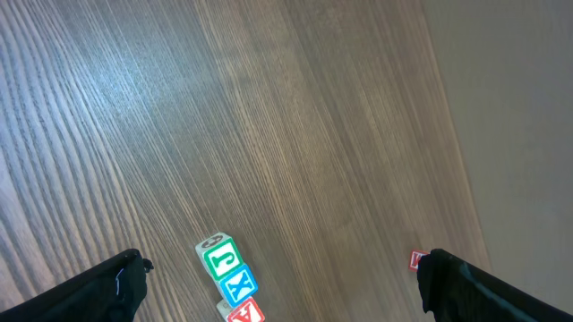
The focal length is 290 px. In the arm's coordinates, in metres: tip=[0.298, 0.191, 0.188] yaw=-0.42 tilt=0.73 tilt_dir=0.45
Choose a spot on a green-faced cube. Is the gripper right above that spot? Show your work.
Green-faced cube: pixel (218, 251)
Spot straight below the gripper: (177, 212)
Error right in the image ≈ 0.030 m
Error up in the image ≈ -0.034 m
Image right, in the arm's axes = (cos(yaw), sin(yaw)) = (cos(-0.42), sin(-0.42)) = (0.913, -0.408)
Image up, in the arm's axes = (-sin(yaw), cos(yaw)) = (0.408, 0.913)
Move = error right * image right + error up * image up = 0.030 * (0.913, -0.408) + (-0.034) * (0.408, 0.913) = (0.014, -0.043) m
Target = tip + move = (0.298, 0.191) + (0.014, -0.043) = (0.312, 0.148) m
Length of the move = sqrt(0.014^2 + (-0.043)^2) = 0.045 m
Lined up (within 0.02 m)? 0.045 >= 0.02, so no
